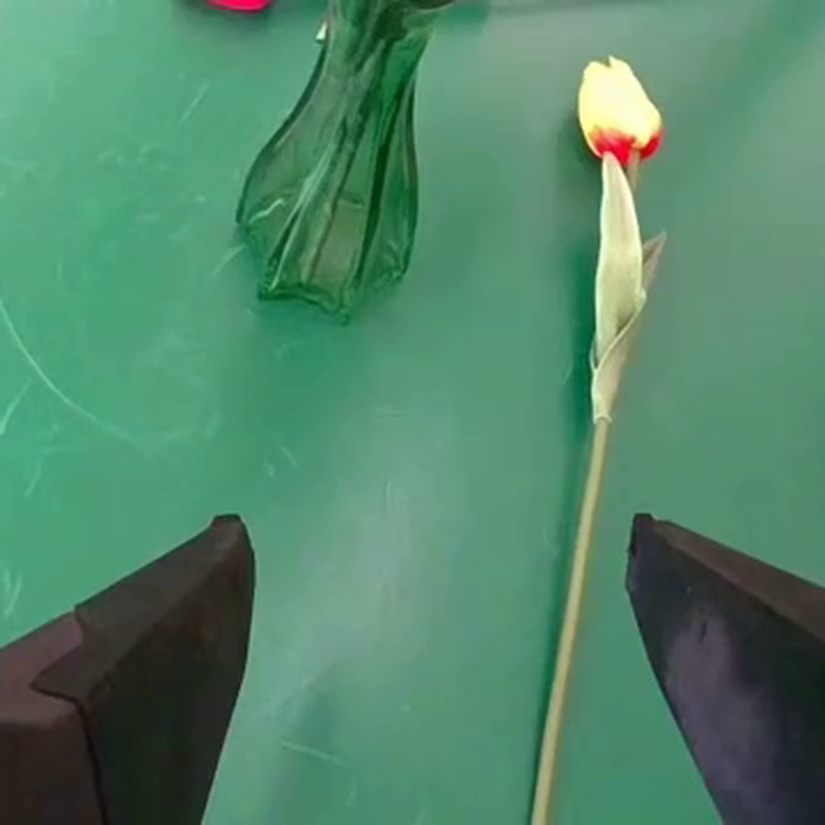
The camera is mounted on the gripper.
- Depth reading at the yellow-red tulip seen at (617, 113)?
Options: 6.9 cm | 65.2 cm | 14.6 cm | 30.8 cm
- 30.8 cm
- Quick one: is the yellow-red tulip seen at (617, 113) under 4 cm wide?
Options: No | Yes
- Yes
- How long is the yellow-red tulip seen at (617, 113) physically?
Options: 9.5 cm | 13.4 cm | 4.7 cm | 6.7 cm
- 4.7 cm
